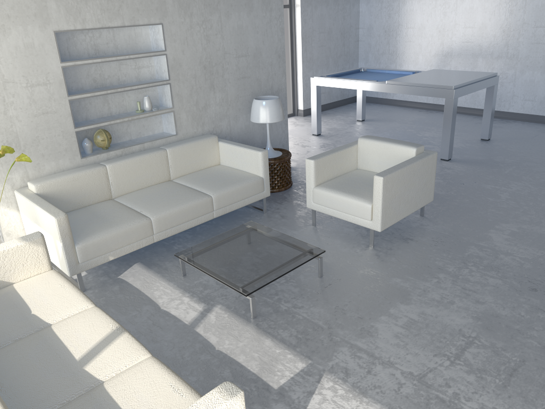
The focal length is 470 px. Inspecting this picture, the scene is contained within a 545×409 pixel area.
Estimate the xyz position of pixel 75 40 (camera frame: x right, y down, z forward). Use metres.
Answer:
(-1.59, -1.33, 3.81)

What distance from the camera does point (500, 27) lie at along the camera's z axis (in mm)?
6841

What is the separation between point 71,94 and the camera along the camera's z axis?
149 inches

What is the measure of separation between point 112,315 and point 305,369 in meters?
1.32

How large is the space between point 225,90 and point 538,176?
3332 mm

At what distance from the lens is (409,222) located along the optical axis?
4026mm

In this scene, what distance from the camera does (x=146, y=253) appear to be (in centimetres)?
376

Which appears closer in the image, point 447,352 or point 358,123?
point 447,352

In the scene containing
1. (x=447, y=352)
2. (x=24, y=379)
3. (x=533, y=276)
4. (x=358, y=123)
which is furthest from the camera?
(x=358, y=123)

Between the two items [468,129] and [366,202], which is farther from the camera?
[468,129]

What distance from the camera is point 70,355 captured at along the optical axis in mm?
2091

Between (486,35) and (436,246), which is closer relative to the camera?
(436,246)

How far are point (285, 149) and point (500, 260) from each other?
2.41 m

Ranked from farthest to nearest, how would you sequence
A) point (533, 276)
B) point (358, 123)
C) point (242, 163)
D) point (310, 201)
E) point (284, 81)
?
point (358, 123) → point (284, 81) → point (242, 163) → point (310, 201) → point (533, 276)

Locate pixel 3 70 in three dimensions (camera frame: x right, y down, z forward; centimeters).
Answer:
(-189, -95, 332)

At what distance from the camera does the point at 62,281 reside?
2.69 meters

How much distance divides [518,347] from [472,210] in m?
1.85

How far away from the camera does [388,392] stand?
2.30 meters

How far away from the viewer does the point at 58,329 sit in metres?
2.27

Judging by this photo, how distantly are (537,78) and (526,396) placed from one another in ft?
19.0

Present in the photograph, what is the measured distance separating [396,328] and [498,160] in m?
3.48

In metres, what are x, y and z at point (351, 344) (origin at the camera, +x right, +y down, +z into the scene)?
(0.44, 0.78, 2.63)

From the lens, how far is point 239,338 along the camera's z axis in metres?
2.73
